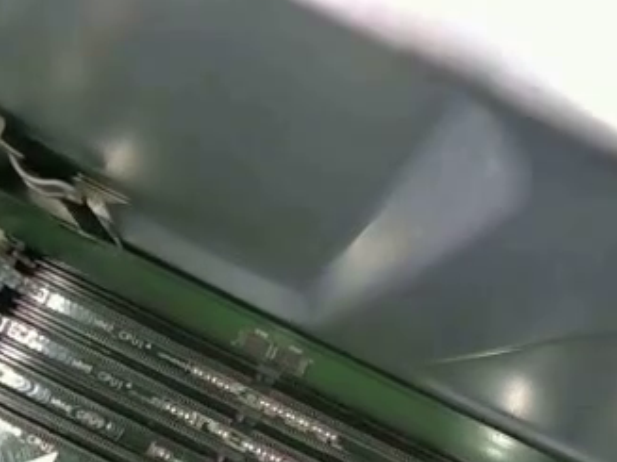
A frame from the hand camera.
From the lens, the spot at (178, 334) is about 17.4 cm away.
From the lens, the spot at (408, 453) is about 17.5 cm away.
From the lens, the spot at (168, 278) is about 17.2 cm away.
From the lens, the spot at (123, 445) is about 16.7 cm away.
